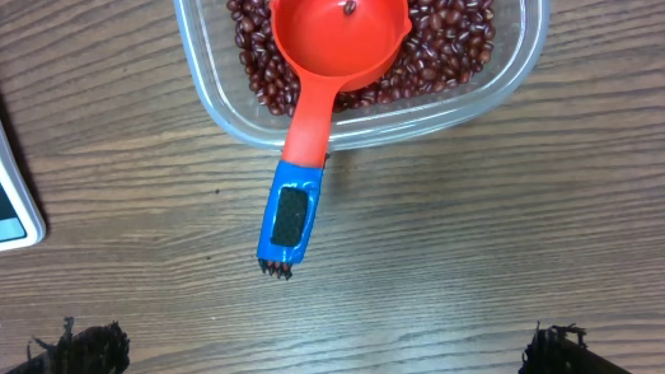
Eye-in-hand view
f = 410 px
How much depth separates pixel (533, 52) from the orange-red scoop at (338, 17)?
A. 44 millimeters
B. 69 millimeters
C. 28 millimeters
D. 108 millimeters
C. 28 millimeters

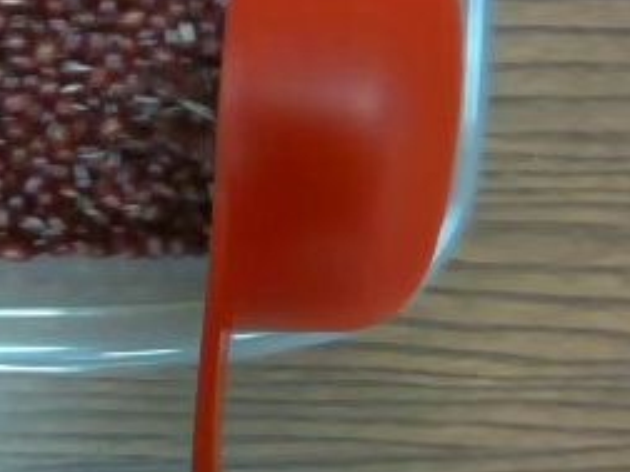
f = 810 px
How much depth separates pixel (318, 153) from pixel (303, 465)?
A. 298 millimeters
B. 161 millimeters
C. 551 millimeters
B. 161 millimeters

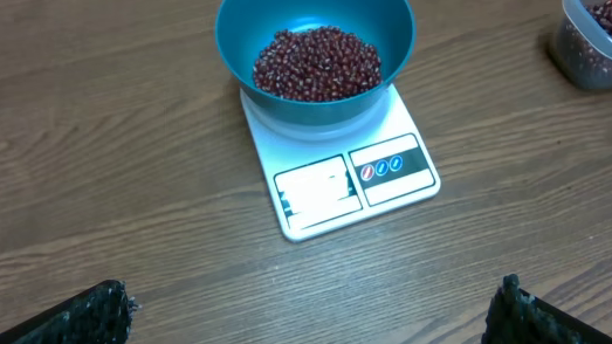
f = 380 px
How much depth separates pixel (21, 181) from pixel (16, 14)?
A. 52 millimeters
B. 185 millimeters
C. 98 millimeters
C. 98 millimeters

